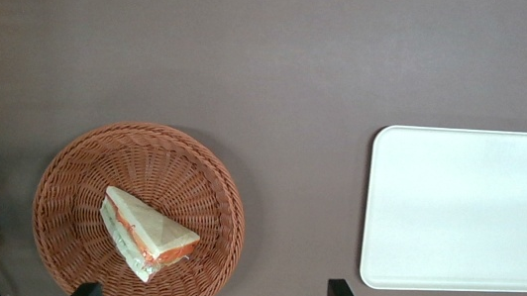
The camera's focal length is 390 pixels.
**Question:** Does a 0.04 meters opening suffice to grasp the sandwich at (146, 232) across its width? True or false?
**Answer:** False

**Question:** what length is the sandwich at (146, 232)
I need it in meters. Number only.
**Answer:** 0.129

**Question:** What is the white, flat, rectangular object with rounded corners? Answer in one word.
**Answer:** Tray

**Question:** Estimate, in the real 3D scene, the distance from the cream-beige tray at (470, 207) to the round reddish-brown wicker basket at (193, 170). I need it in meters. Number only.
**Answer:** 0.439

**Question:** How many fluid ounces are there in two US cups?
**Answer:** Two US cups equal 16 US fluid ounces.

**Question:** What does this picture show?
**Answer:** A triangular sandwich sits in a round brown woven basket on a grey-brown surface, with a white rectangular tray to the right.

